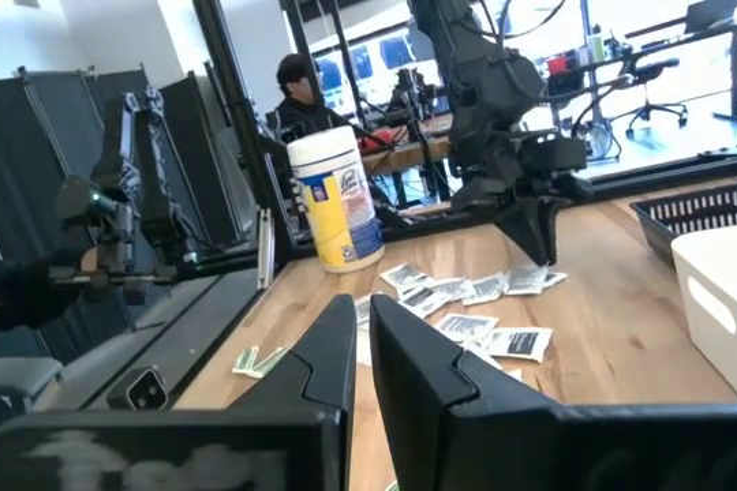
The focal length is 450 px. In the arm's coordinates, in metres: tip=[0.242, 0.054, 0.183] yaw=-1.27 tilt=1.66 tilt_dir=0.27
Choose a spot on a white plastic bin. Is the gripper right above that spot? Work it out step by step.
White plastic bin: pixel (719, 254)
Where the gripper would land: below the picture
Error right in the picture ≈ 0.259 m
Error up in the picture ≈ 0.222 m
Picture right, in the arm's axes = (cos(yaw), sin(yaw)) = (cos(-1.27), sin(-1.27)) = (0.296, -0.955)
Picture up, in the arm's axes = (-sin(yaw), cos(yaw)) = (0.955, 0.296)
Move = error right · picture right + error up · picture up = 0.259 · (0.296, -0.955) + 0.222 · (0.955, 0.296) = (0.289, -0.182) m
Goal = tip + move = (0.242, 0.054) + (0.289, -0.182) = (0.531, -0.128) m
Length of the move = √(0.289² + (-0.182)²) = 0.342 m
Lined up (within 0.02 m)? 0.342 ≥ 0.02, so no
